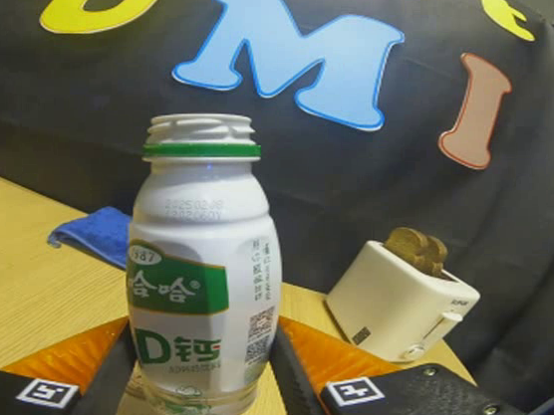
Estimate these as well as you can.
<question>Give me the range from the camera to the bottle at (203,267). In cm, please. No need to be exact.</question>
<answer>10</answer>
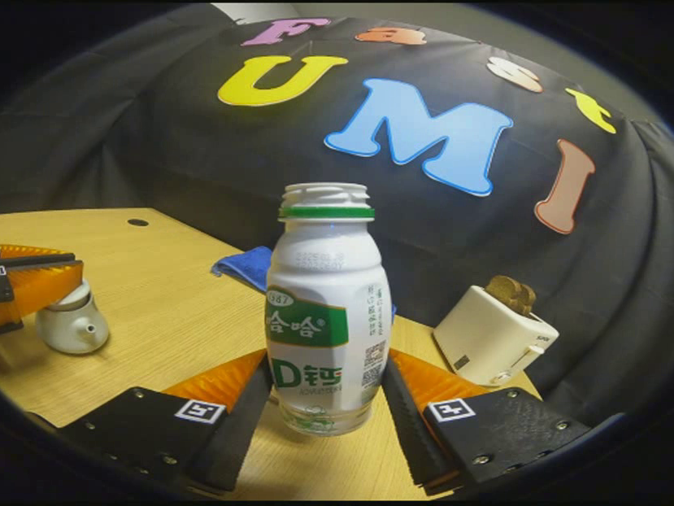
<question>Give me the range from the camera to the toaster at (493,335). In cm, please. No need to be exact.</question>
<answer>34</answer>
